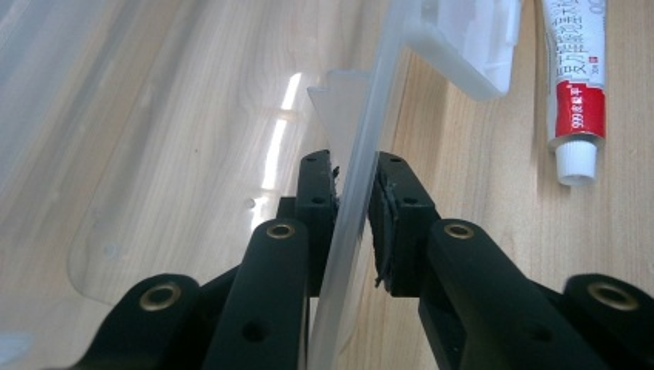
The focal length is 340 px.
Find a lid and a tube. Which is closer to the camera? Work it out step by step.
Lid: pixel (576, 151), depth ≈ 14.4 cm
Tube: pixel (576, 17), depth ≈ 16.7 cm
Compare the depths: 14.4 < 16.7
Answer: lid
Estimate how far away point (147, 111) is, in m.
0.22
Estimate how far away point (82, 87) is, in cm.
24.0
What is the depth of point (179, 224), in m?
0.19
